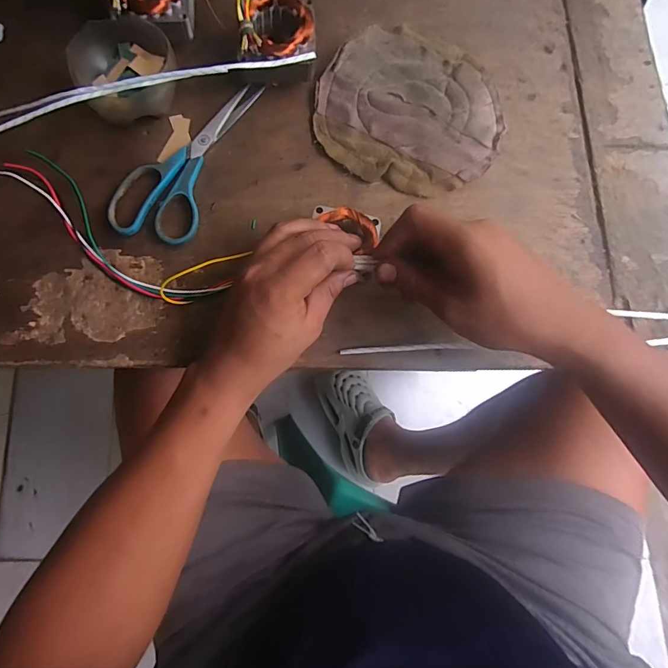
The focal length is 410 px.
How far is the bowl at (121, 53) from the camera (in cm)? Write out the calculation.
Edge pixels: (66, 65), (176, 65)
Physical span ≈ 10.4 cm
Apparent span = 176 − 66 = 110 px
Depth = focal length × physical span ÷ apparent span = 410 × 10.4 ÷ 110 = 38.8 cm
